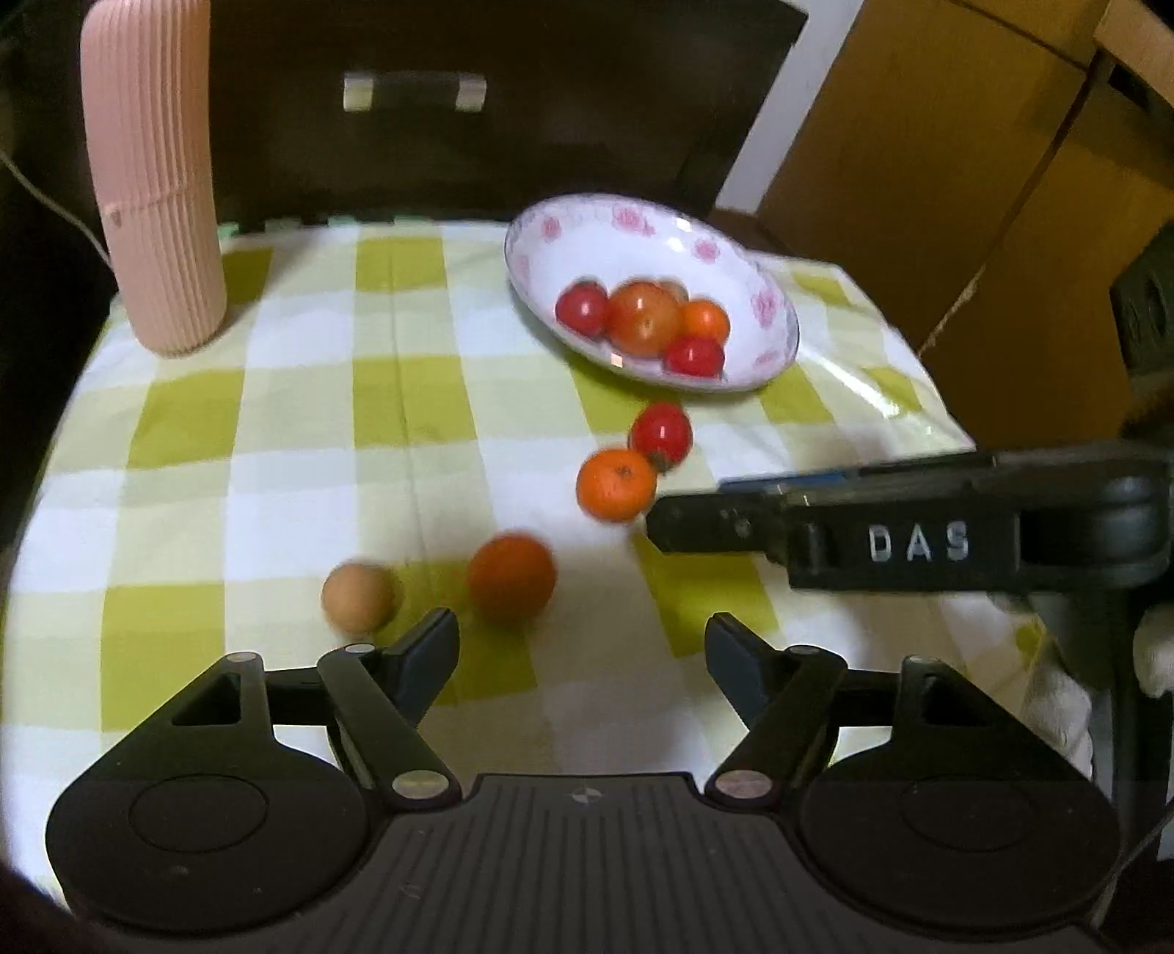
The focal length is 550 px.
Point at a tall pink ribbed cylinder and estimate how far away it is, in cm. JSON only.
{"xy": [169, 197], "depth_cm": 15.6}
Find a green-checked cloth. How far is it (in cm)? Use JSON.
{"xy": [376, 405], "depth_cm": 24.1}
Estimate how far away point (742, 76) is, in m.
0.328
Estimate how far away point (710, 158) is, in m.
0.396
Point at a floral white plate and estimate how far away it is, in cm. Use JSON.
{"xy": [613, 240], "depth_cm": 35.2}
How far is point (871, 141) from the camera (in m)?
0.675
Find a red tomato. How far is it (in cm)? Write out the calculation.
Location: (662, 435)
Edges: (639, 415), (688, 453)
Size in the image = √((688 - 639)² + (453 - 415)²) = 62 px
True size ≈ 2.9 cm
Distance from the camera = focal length · true size / size in the image = 550 · 2.9 / 62 = 25.7 cm
